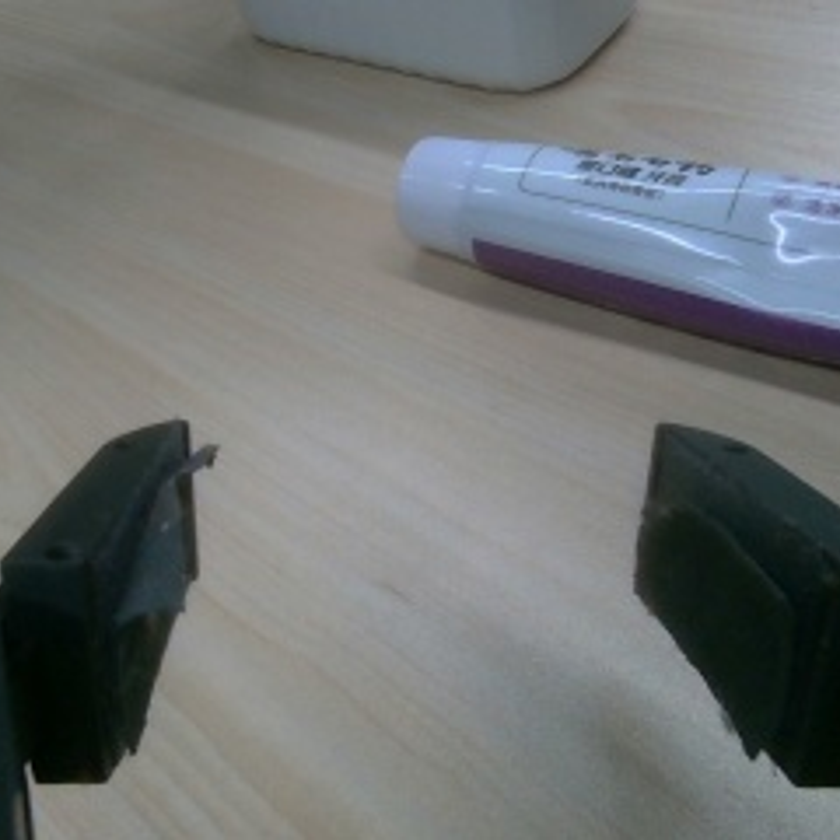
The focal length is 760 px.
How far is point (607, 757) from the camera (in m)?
0.126
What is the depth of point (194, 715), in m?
0.146
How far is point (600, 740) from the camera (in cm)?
12.8
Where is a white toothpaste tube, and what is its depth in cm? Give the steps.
Pixel: (743, 246)
Edges: (735, 342), (766, 176)
Size in the image = √((766 − 735)² + (342 − 176)²) = 169 px
True size ≈ 3.4 cm
Distance from the camera = focal length × true size ÷ size in the image = 760 × 3.4 ÷ 169 = 15.3 cm
